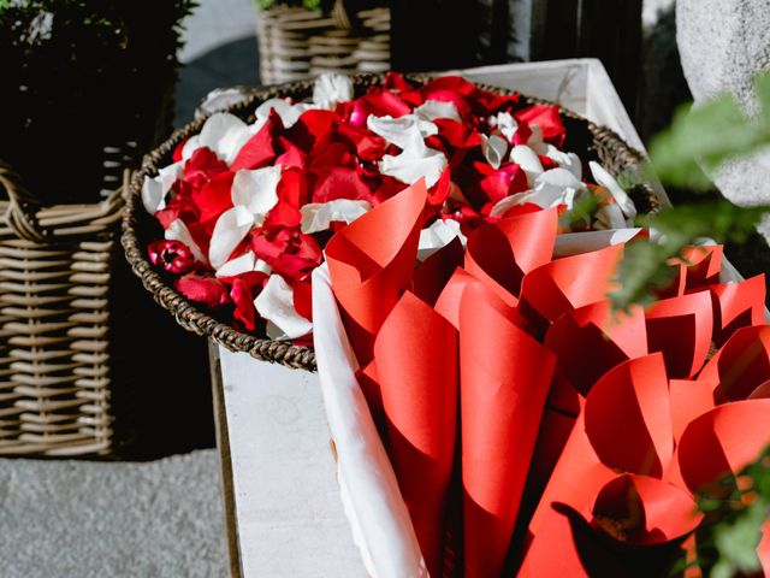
Which of the rolled paper cone at (374, 265) and the rose petal pile at (348, 175) is at the greater distance from the camera?
Answer: The rose petal pile is deeper.
Compute the depth of the white table at (291, 399) in camera coordinates.
Answer: It's about 96.9 cm away.
